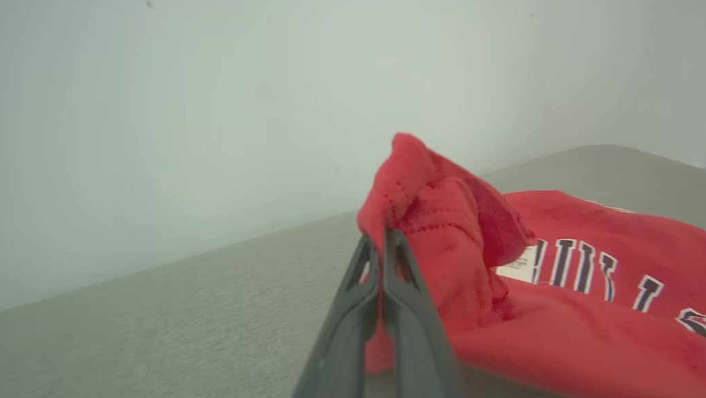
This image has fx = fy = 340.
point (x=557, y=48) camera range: 62.4 centimeters
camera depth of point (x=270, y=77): 48.0 centimeters
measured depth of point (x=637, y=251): 23.9 centimeters
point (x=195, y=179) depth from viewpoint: 49.1 centimeters
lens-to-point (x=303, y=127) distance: 51.9 centimeters
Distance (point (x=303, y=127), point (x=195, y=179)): 17.2 centimeters
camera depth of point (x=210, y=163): 49.1 centimeters
